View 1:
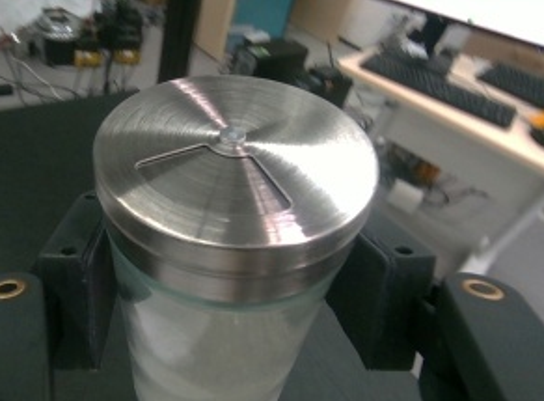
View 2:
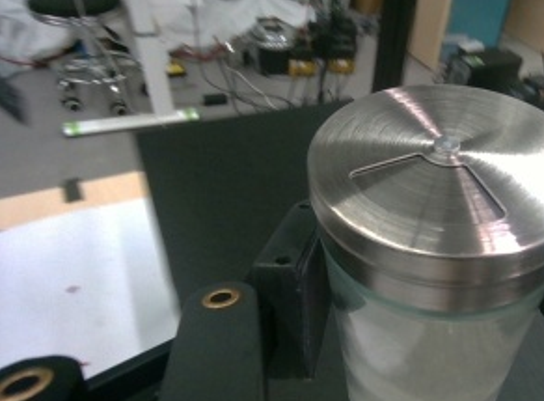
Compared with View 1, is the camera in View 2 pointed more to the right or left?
left
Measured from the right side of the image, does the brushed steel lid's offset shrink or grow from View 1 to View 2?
shrink
